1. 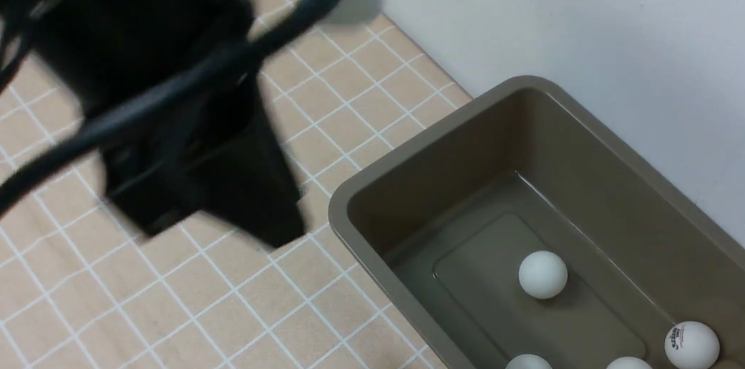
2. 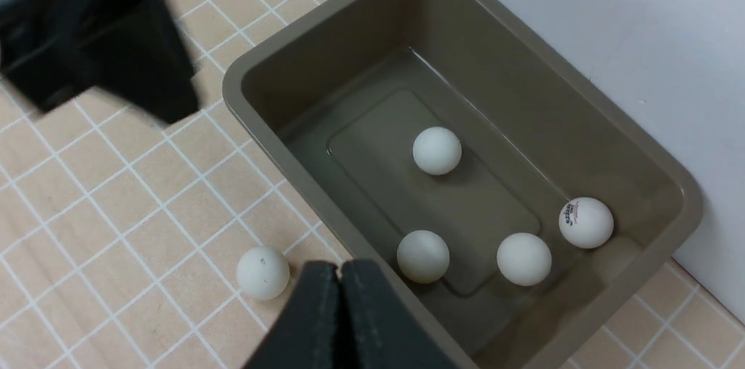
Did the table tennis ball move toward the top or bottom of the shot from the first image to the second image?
top
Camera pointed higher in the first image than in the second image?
yes
